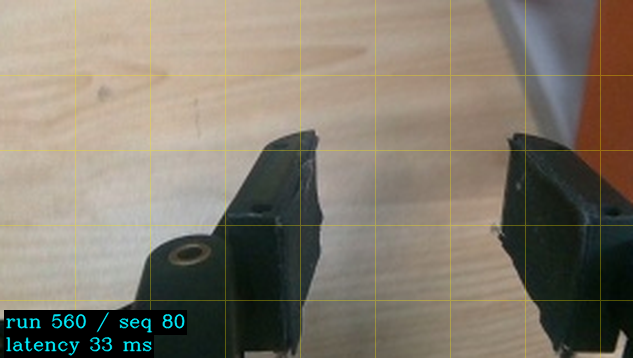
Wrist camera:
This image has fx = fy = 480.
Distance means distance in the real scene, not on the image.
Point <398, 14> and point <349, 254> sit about 101 mm from each other.
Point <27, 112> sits 172 mm from the camera.
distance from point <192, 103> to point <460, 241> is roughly 102 mm
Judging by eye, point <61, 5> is 193 mm from the camera.
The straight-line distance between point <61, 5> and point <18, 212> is 85 mm.
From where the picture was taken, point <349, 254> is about 148 mm away.
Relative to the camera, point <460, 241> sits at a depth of 149 mm.
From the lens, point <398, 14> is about 189 mm away.
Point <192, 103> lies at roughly 172 mm from the camera.
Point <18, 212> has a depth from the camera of 156 mm.
